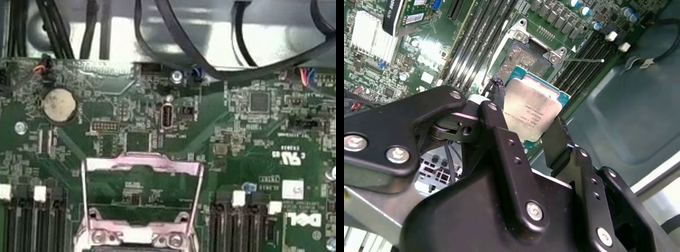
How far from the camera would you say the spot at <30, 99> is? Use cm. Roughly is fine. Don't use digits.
twenty-seven centimetres
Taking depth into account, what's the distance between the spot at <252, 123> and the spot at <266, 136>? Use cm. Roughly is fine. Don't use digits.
one centimetre
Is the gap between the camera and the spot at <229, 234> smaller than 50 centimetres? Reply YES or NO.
YES
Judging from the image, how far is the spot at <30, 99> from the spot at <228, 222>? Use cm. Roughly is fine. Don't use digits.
fourteen centimetres
